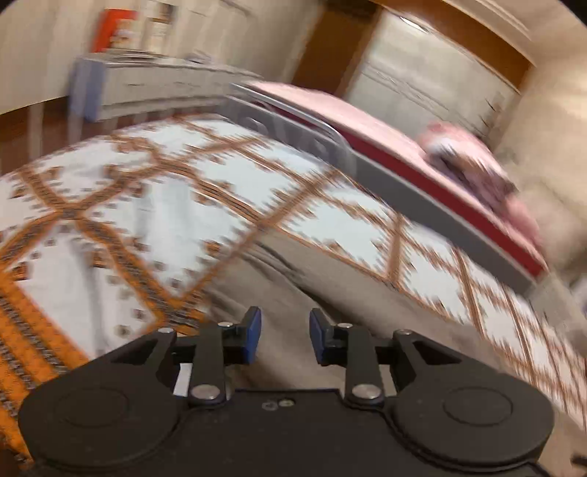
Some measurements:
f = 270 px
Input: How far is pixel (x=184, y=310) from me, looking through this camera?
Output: 231 mm
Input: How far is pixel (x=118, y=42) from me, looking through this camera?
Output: 1292 mm
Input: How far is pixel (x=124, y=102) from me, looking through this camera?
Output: 1355 mm
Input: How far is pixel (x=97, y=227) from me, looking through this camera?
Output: 240 mm
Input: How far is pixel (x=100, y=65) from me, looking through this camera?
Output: 1063 mm
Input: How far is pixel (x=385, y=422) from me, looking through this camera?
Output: 49 mm
